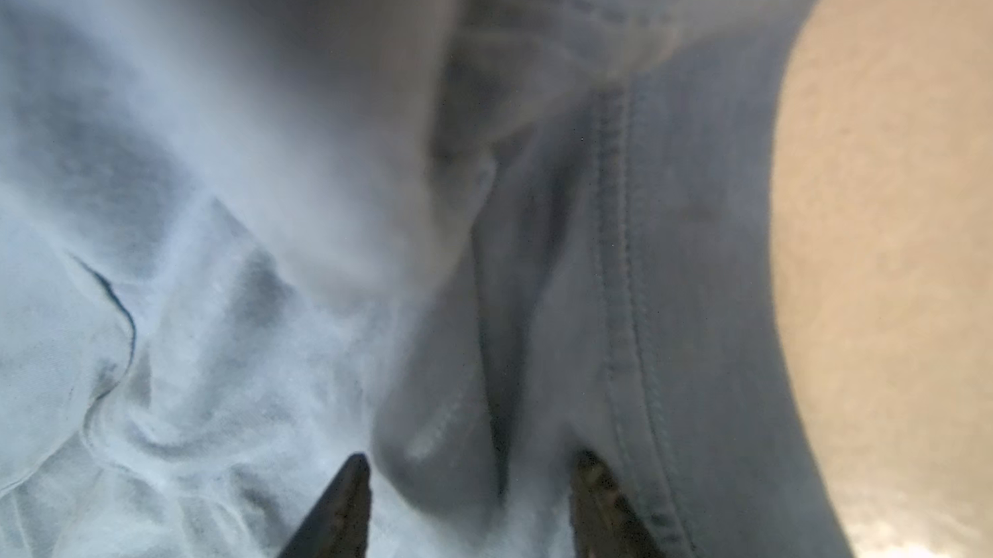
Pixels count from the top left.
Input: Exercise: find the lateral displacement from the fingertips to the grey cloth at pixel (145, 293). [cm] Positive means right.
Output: -9.5
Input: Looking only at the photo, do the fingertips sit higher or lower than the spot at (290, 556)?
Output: higher
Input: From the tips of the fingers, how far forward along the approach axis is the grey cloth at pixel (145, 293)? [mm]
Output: 51
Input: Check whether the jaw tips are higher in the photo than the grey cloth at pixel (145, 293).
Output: no
